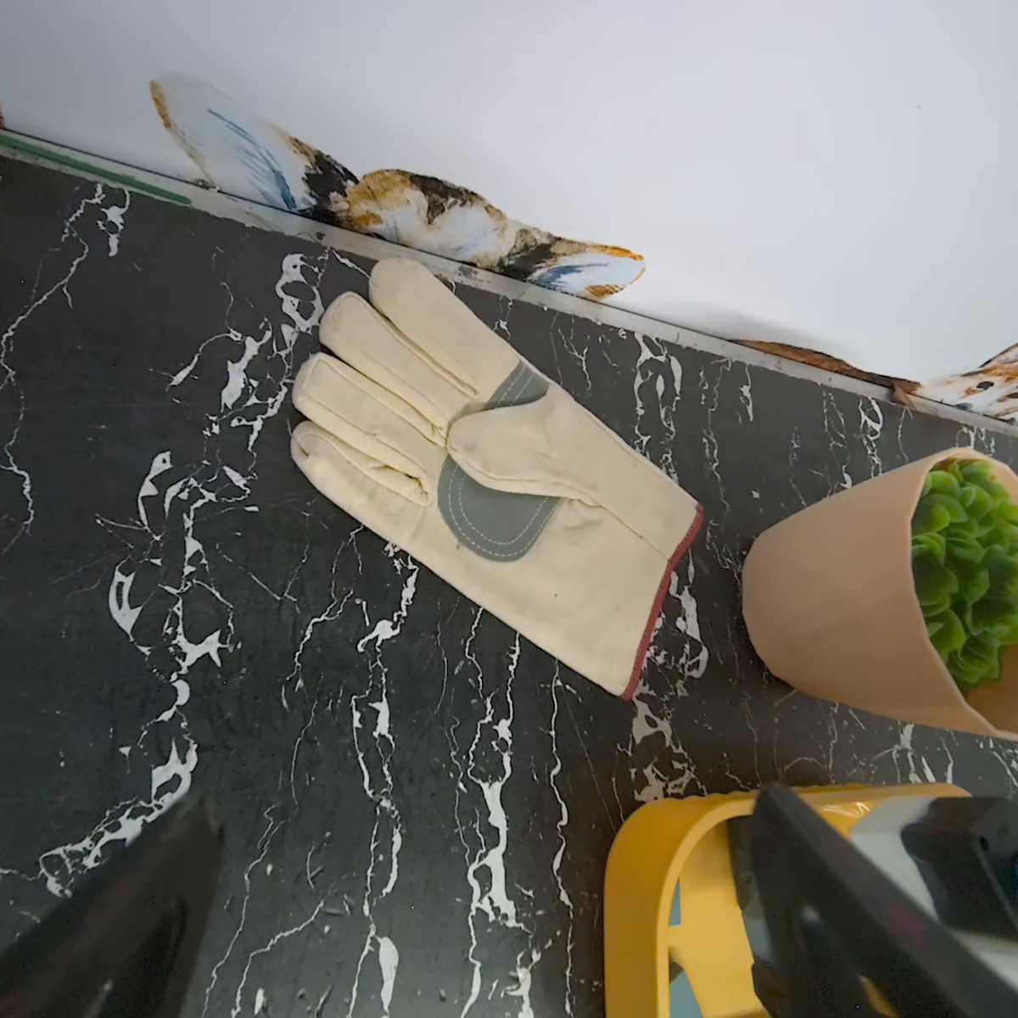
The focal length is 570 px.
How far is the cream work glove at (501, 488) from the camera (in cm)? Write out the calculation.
True size ≈ 24.0 cm
Opposite edges: (321, 336), (655, 619)
Apparent size = √((655 − 321)² + (619 − 336)²) = 438 px
Distance from the camera = focal length × true size / apparent size = 570 × 24.0 / 438 = 31.2 cm
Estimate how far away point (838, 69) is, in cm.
25.8
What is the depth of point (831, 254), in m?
0.369
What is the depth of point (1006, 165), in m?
0.302
